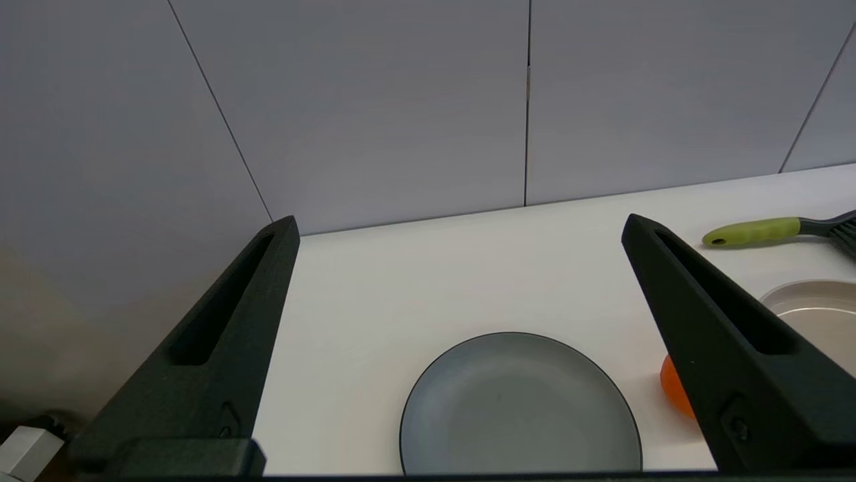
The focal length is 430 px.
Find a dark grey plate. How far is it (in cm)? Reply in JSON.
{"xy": [515, 409], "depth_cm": 44.2}
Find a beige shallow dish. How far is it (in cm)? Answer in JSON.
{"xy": [812, 303], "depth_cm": 48.5}
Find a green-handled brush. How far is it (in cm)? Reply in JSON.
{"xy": [777, 228], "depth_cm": 55.9}
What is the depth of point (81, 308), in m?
0.794
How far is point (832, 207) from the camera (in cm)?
60.9
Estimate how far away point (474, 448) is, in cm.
41.9
